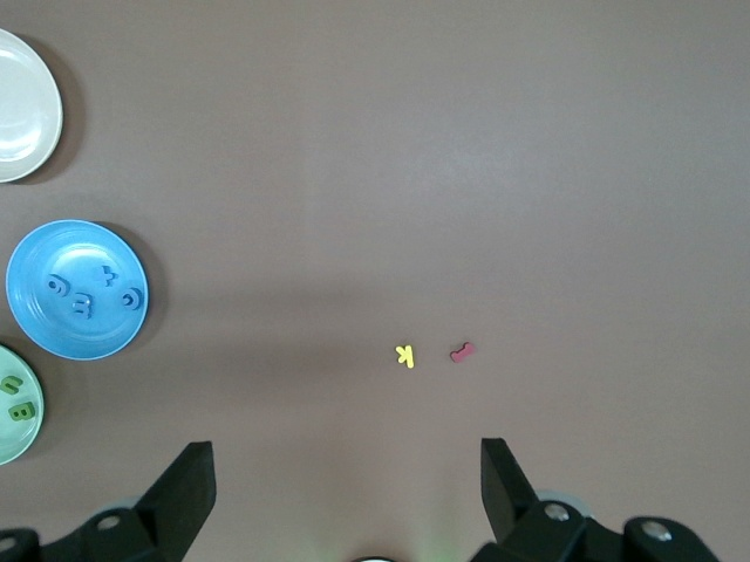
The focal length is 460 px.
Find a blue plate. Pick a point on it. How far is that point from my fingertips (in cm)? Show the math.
Where the fingertips would meet: pixel (347, 447), depth ≈ 16.4 cm
Blue plate: pixel (76, 287), depth ≈ 64.0 cm
Ahead = object depth - fingertip depth = 64.0 - 16.4 = 47.6 cm
Right of the fingertips ≈ -41.7 cm
Down from the fingertips ≈ -5.3 cm
Total distance = √(ahead² + right² + down²) = √(47.6² + (-41.7)² + (-5.3)²) = 63.5 cm
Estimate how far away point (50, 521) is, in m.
0.703
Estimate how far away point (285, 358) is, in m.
0.660
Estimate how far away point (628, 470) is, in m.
0.677
